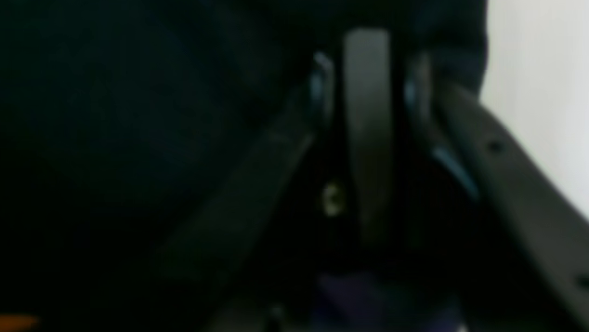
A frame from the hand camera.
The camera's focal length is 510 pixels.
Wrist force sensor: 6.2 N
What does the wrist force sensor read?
The wrist force sensor reads 6.2 N.
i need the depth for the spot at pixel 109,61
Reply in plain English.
Maybe 154 millimetres.
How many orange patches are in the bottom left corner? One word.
One
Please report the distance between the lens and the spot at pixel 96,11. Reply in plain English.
Roughly 156 millimetres.
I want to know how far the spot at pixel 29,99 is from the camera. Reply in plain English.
Looks like 157 millimetres.
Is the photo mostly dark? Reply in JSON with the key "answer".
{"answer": "yes"}
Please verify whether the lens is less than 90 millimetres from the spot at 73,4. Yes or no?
no
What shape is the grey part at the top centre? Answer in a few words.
A long, narrow upright bar
